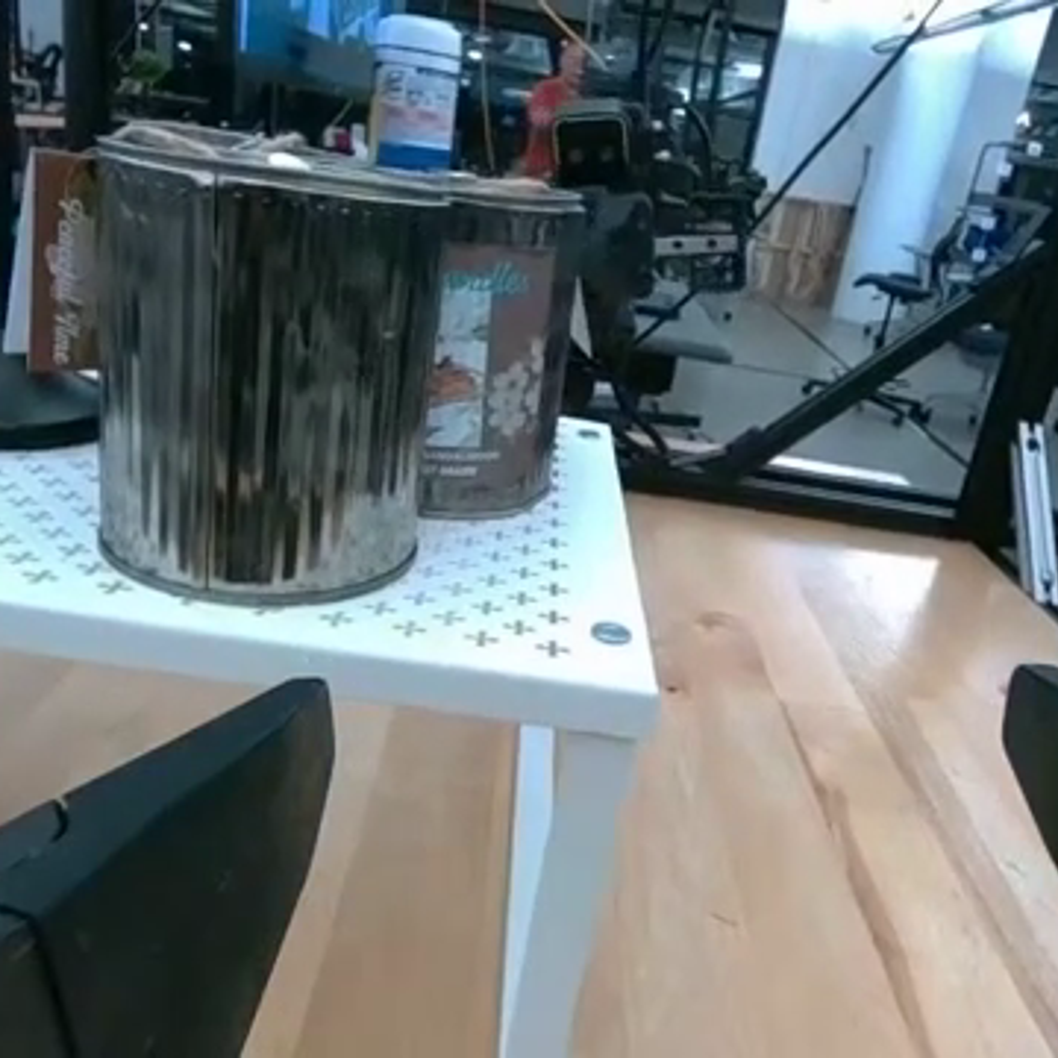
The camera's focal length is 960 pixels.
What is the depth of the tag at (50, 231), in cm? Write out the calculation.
Physical size ≈ 4.9 cm
Endpoints: (49, 151), (53, 368)
Size in the image = sqrt((53 - 49)^2 + (368 - 151)^2) = 217 px
Depth = focal length * physical size / size in the image = 960 * 4.9 / 217 = 21.7 cm
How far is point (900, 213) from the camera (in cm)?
463.9
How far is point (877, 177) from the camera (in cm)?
462.5
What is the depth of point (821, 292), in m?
4.856
